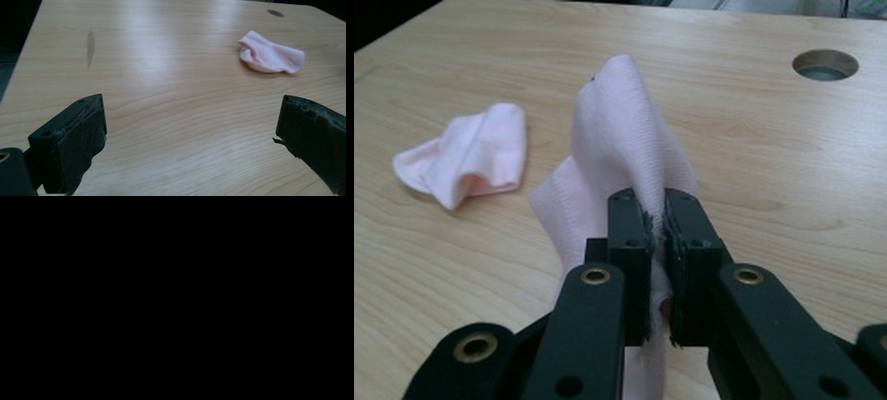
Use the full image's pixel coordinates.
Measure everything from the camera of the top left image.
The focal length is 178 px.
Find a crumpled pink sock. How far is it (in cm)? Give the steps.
Pixel: (271, 56)
Edge pixels: (240, 44), (300, 69)
Apparent span = sqrt((300 - 240)**2 + (69 - 44)**2) = 65 px
Physical span ~ 9.7 cm
Distance from the camera = focal length * physical span / apparent span = 178 * 9.7 / 65 = 26.6 cm
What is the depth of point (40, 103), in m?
0.160
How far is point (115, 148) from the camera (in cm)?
14.4
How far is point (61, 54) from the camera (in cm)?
21.2
